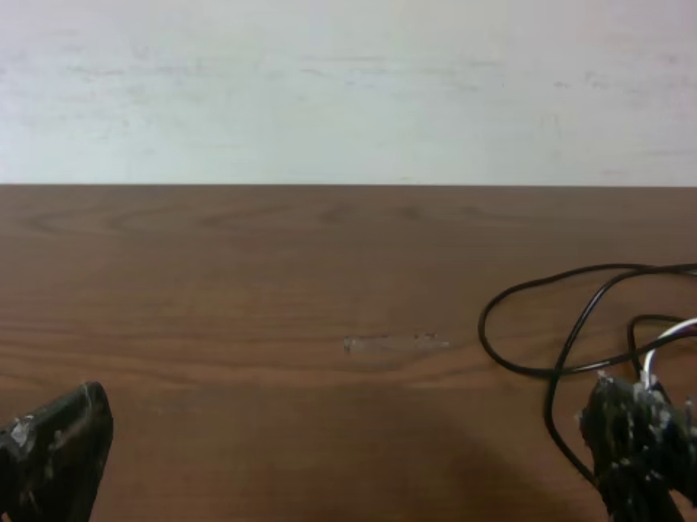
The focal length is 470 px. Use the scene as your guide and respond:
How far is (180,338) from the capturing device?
0.357 metres

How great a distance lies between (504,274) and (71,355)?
36.9 centimetres

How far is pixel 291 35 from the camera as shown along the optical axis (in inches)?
20.69

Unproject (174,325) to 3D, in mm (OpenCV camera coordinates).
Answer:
(-137, 51, 370)

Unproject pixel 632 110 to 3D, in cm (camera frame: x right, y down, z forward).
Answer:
(35.5, -18.8, 58.9)

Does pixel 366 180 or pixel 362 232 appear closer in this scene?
pixel 362 232

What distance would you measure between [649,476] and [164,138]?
600mm

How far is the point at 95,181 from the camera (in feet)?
1.974

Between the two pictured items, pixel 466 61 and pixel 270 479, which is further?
pixel 466 61

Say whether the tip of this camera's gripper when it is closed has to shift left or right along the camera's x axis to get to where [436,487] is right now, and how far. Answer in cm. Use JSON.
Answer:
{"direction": "right", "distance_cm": 5.0}

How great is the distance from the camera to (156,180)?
60.5 cm

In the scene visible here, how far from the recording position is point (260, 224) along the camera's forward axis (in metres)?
0.519

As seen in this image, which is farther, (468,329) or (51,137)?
(51,137)

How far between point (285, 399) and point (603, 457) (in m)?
0.244

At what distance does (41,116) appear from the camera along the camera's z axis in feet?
1.817

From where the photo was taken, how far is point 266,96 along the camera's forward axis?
558 millimetres

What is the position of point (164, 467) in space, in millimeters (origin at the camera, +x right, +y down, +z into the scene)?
(-105, 118, 266)

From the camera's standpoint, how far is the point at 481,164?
616 mm

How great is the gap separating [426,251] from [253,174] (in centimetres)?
26.1

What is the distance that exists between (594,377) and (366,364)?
0.161 m

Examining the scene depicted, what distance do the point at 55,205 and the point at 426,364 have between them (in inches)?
18.60

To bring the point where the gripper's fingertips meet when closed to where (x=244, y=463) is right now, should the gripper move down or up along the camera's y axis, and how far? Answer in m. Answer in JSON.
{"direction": "down", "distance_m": 0.082}

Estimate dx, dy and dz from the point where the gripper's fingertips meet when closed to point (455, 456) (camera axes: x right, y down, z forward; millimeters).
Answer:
(65, 81, 183)

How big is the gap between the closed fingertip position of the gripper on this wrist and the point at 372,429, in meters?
0.210

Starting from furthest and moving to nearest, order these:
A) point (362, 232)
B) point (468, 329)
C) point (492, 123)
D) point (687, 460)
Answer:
point (492, 123) → point (362, 232) → point (468, 329) → point (687, 460)

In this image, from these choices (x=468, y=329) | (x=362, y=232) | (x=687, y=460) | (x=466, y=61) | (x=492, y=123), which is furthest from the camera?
(x=492, y=123)

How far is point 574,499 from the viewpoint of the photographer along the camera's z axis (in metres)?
0.257
